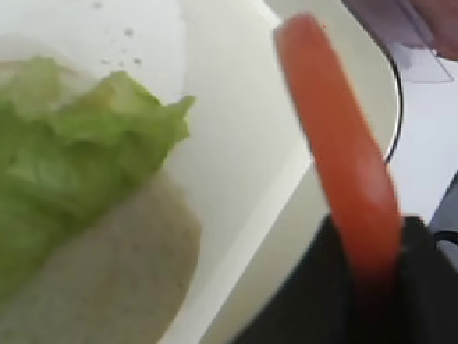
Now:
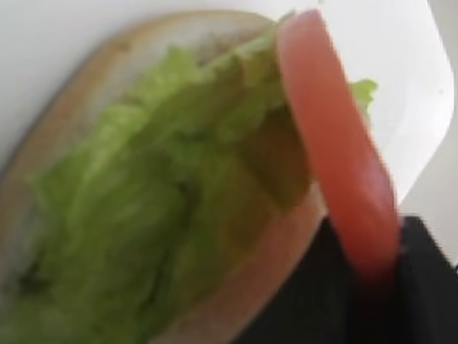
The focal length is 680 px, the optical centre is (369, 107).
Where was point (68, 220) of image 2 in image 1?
out of view
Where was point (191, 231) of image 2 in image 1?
out of view
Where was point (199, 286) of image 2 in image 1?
out of view
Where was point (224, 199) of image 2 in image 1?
out of view
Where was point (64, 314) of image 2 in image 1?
out of view
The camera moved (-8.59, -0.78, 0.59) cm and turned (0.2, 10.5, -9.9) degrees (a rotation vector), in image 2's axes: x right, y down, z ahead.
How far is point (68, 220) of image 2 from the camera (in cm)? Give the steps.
Same point in image 1: out of view, so can't triangulate
Depth by eye ~ 10.7 cm
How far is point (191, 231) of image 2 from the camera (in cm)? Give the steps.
Same point in image 1: out of view, so can't triangulate
Depth by eye ~ 11.9 cm
